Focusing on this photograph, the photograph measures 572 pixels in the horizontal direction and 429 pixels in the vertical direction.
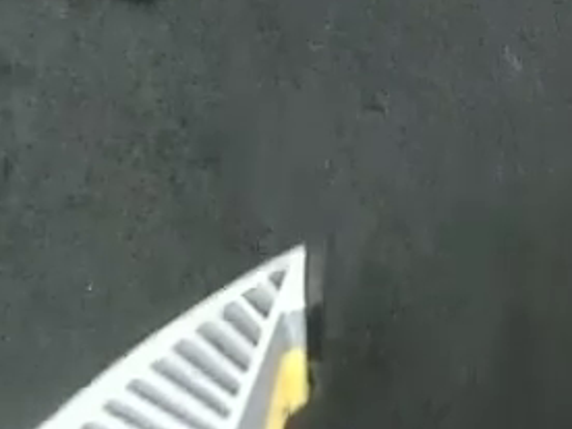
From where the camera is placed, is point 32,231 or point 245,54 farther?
point 245,54

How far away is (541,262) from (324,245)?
0.160ft

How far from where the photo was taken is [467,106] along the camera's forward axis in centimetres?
20.4

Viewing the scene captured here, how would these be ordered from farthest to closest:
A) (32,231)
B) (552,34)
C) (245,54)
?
(552,34) → (245,54) → (32,231)

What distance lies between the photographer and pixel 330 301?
18.0cm

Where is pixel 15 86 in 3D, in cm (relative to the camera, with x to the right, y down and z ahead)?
(-4.9, -2.4, 17.5)

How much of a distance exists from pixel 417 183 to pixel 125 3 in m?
0.070

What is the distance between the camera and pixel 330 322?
179mm

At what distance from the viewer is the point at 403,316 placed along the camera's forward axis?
18.3 centimetres

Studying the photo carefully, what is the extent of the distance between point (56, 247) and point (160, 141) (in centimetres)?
2.7

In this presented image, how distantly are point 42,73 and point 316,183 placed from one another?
0.056 meters

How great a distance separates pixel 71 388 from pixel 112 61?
0.201ft

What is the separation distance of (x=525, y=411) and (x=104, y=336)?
81 millimetres

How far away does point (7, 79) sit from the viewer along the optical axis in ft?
0.575

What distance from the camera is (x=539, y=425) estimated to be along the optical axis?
185 mm

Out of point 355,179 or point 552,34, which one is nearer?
point 355,179

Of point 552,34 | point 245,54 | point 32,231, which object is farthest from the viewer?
point 552,34

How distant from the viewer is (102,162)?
0.576 feet

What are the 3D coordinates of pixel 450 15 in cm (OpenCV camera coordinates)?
(3.8, -4.6, 21.0)

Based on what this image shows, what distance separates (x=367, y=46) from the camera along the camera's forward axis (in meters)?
0.201

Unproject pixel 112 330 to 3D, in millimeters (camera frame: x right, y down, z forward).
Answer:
(-29, 20, 167)

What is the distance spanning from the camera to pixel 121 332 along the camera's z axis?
0.549 feet
